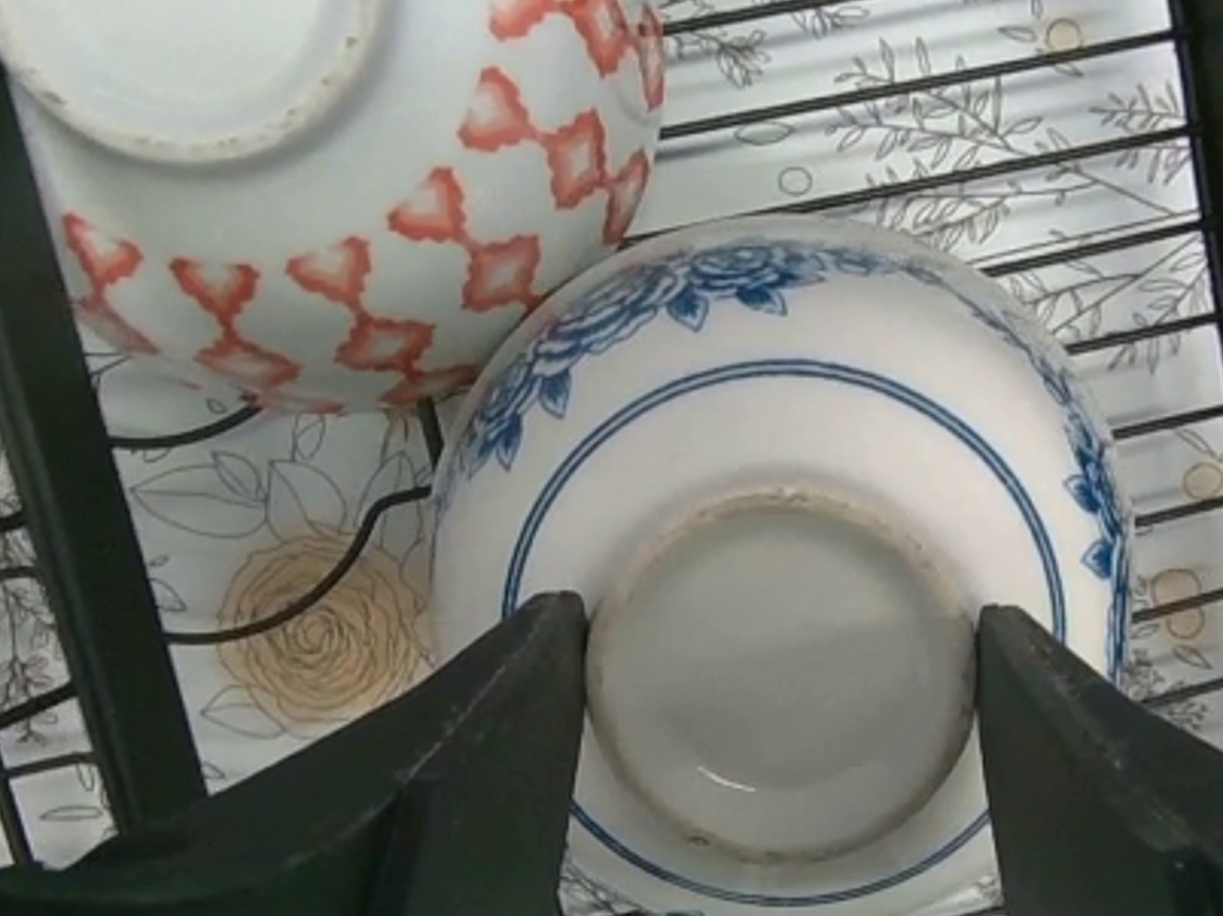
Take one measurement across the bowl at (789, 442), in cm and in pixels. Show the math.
True size ≈ 9.6 cm
Opposite edges: (436, 575), (1127, 575)
Size in pixels = 1127 - 436 = 691 px
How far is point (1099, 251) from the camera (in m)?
0.245
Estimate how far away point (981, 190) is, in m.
0.241
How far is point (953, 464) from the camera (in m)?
0.151
